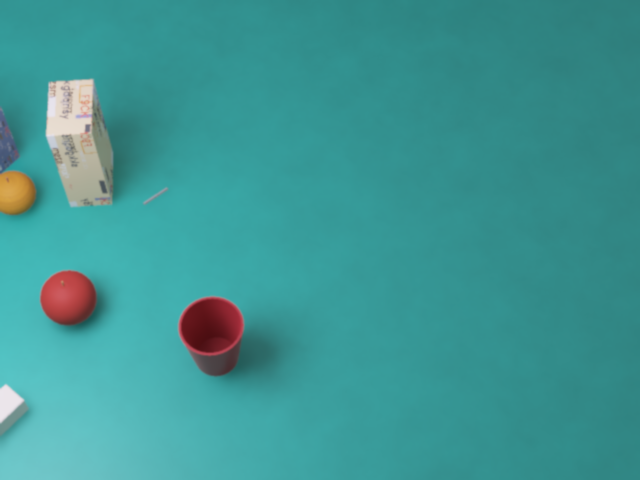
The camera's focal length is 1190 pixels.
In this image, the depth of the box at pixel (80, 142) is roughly 5.0 feet.
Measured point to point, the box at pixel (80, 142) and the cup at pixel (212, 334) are 1.0 feet apart.
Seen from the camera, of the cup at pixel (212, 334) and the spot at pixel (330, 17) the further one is the spot at pixel (330, 17).
